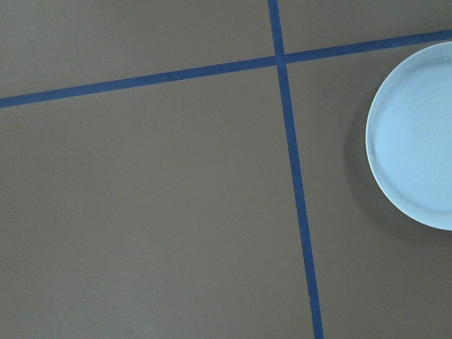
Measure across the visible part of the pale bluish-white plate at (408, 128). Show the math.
Actual size: about 16.3 cm
Edge pixels: (408, 57), (408, 215)
Size in pixels = 215 - 57 = 158 px
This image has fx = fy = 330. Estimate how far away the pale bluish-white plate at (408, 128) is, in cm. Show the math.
Depth = focal length * actual size / size in pixels = 330 * 16.3 / 158 = 34.0 cm
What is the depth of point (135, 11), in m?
0.358
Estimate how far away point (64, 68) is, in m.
0.364
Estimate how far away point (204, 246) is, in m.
0.364
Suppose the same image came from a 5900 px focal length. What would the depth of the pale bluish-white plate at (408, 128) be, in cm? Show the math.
Depth = focal length * actual size / size in pixels = 5900 * 16.3 / 158 = 608.7 cm
